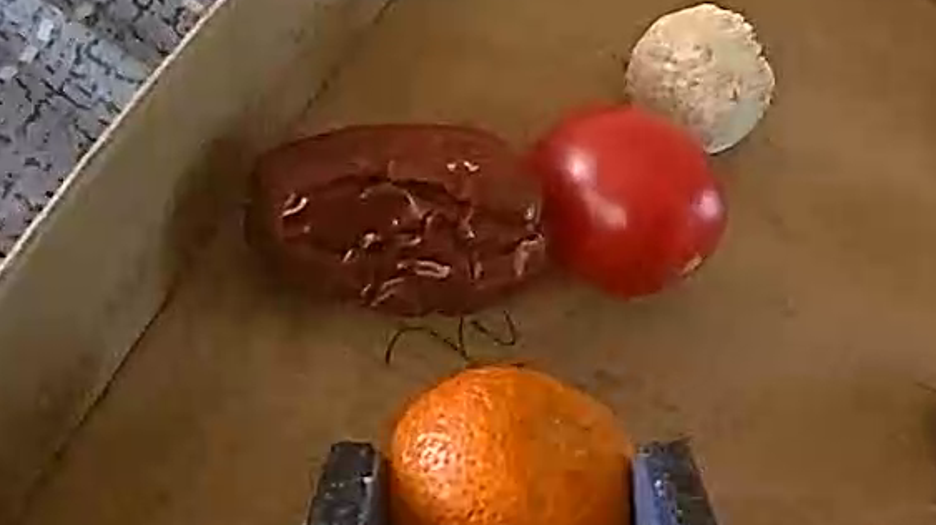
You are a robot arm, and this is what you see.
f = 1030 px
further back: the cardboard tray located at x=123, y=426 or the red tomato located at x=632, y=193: the red tomato
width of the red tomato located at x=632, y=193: 28 millimetres
